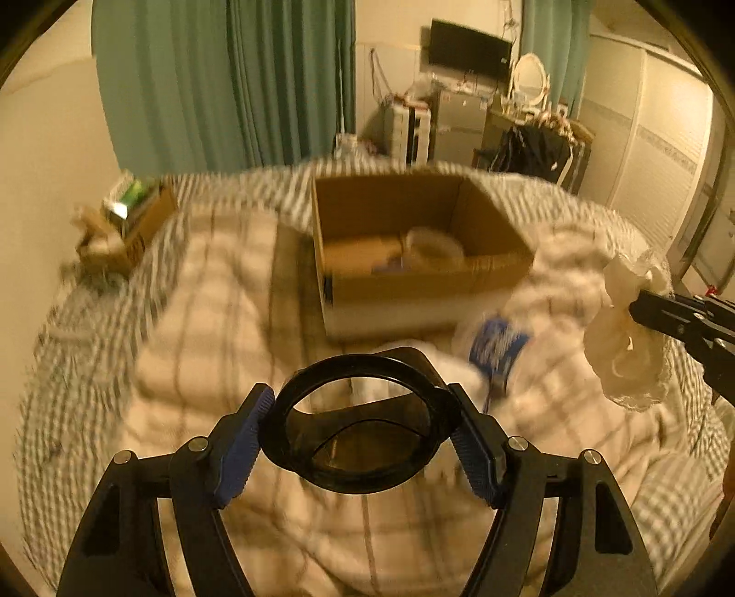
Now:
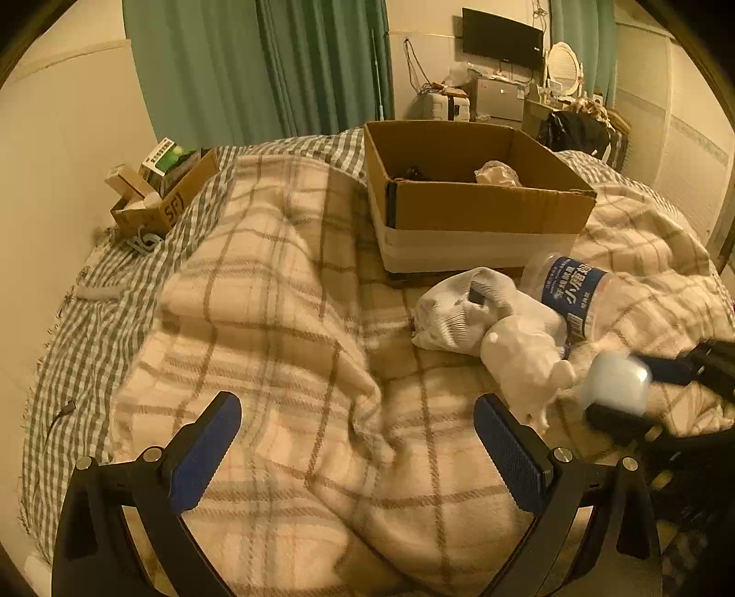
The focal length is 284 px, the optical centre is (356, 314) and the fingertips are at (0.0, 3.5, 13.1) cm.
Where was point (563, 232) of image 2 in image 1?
[499, 288]
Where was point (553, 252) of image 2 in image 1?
[486, 310]
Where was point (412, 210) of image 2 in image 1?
[347, 294]
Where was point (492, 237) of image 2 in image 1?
[425, 302]
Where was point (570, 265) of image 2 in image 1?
[498, 326]
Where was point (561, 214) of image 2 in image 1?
[494, 279]
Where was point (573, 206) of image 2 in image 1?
[507, 272]
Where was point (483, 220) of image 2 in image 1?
[414, 296]
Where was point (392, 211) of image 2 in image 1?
[329, 295]
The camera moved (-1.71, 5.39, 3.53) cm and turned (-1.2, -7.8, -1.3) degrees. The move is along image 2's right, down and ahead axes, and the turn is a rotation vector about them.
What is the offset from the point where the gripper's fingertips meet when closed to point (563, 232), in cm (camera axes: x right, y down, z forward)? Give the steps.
Match in image 1: (499, 288)
Lens distortion: too large to triangulate
Depth by eye ≈ 21.2 cm
Right of the camera ≈ 20.1 cm
Down from the camera ≈ -8.0 cm
Offset = (right, down, depth) − fingertips = (20.1, -8.0, 21.2) − (0.0, 3.5, 13.1) = (20.1, -11.5, 8.1) cm
Between the fingers? no
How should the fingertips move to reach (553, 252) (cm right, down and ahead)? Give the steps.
Match in image 1: (486, 310)
Lens distortion: too large to triangulate
Depth by eye ≈ 21.5 cm
Right of the camera ≈ 18.6 cm
Down from the camera ≈ -5.8 cm
Offset = (right, down, depth) − fingertips = (18.6, -5.8, 21.5) − (0.0, 3.5, 13.1) = (18.6, -9.3, 8.4) cm
Between the fingers? no
